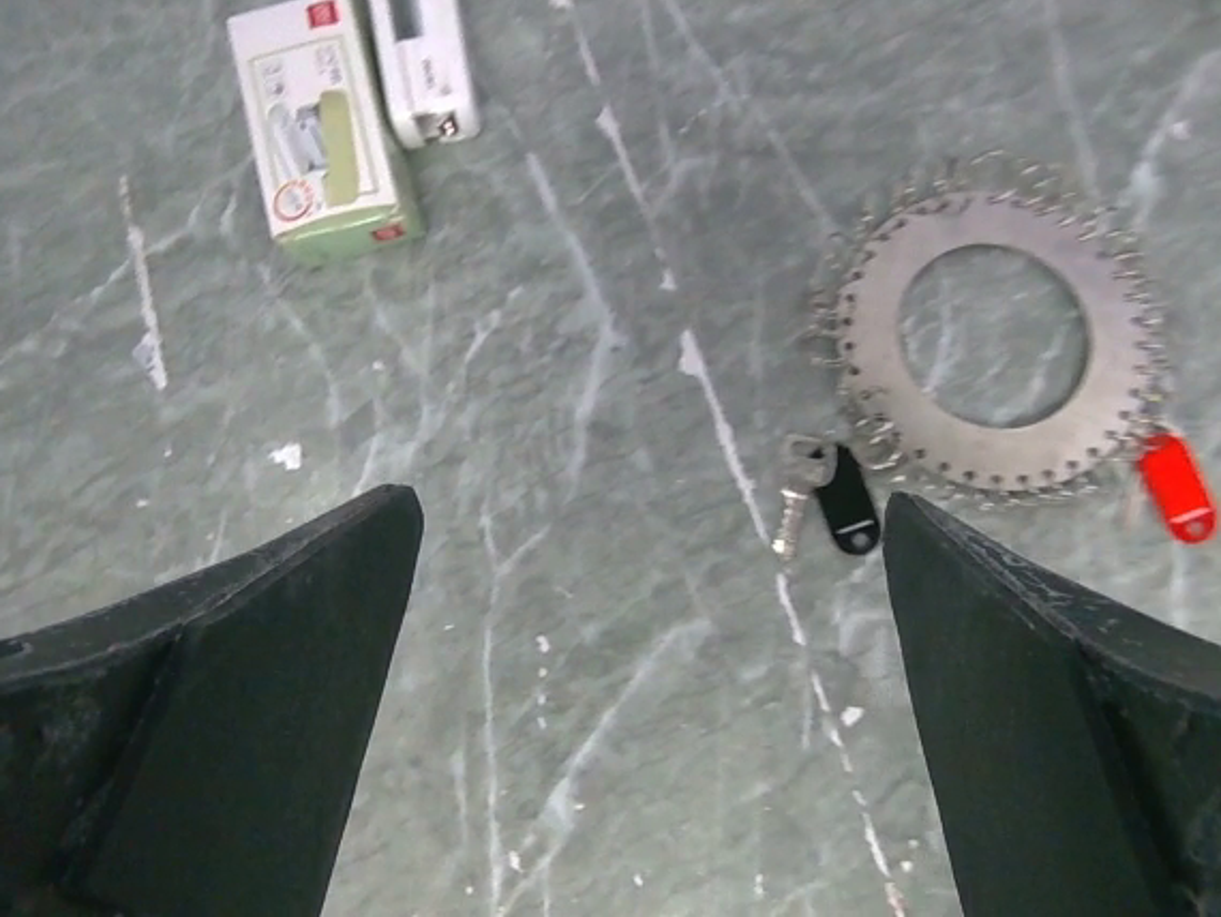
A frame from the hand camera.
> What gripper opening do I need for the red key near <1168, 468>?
0.9 in.
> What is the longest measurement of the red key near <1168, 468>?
1.8 in.
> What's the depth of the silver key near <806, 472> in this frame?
14.2 in.
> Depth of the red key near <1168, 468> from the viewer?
14.1 in.
